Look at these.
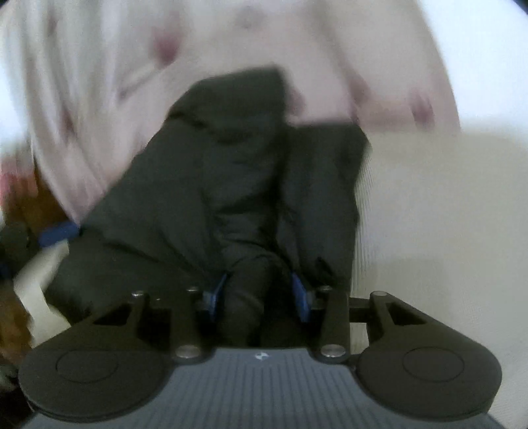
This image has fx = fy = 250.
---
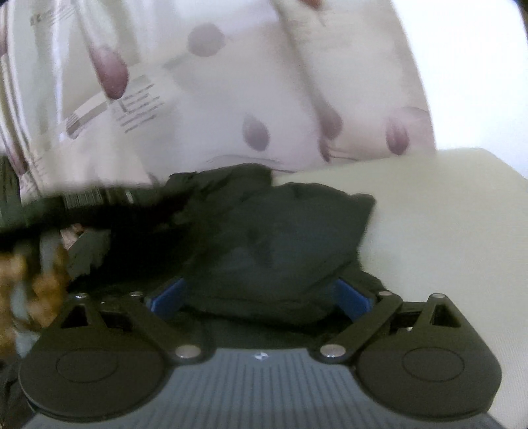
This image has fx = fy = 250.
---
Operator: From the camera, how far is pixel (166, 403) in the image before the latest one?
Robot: Its depth is about 40 millimeters.
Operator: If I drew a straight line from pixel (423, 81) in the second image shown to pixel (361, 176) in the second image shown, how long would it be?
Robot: ~228 millimeters
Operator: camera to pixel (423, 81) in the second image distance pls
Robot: I'd estimate 319 millimeters.
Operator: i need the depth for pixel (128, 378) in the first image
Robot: It's roughly 44 millimeters from the lens.
